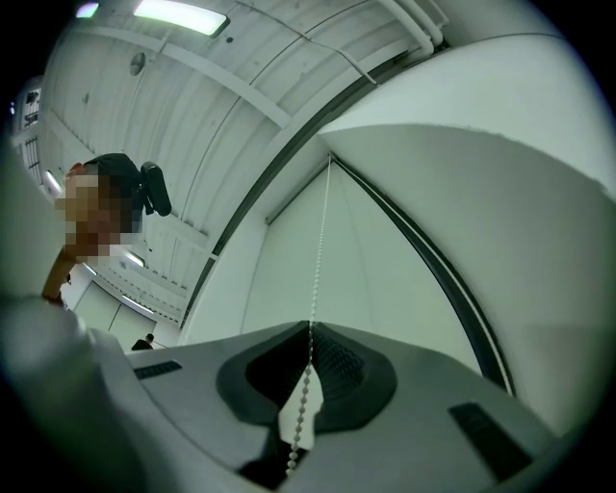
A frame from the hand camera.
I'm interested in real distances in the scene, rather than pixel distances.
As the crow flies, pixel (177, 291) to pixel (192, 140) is 3.13 m.
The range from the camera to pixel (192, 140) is 1.03 m.
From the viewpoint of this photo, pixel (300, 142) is 1.03 m away.
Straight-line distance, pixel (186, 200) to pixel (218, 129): 0.98 m.
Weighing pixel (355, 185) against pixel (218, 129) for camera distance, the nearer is pixel (355, 185).
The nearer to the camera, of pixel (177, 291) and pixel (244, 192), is pixel (244, 192).
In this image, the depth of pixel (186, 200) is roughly 1.46 m.
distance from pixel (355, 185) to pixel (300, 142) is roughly 0.80 m
